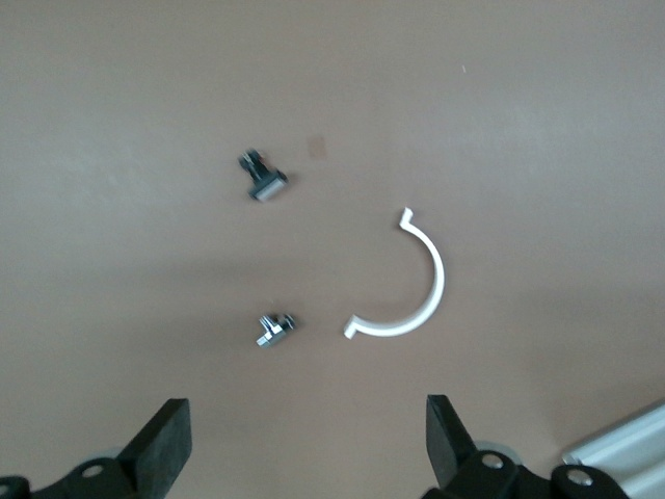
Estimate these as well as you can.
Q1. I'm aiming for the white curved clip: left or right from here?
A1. Right

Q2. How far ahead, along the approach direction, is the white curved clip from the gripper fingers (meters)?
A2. About 0.387 m

